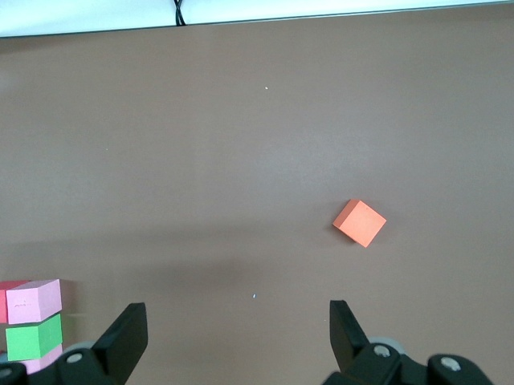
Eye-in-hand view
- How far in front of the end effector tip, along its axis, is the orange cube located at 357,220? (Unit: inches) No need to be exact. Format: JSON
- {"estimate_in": 15}
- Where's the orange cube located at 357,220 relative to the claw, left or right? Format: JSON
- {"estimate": "right"}
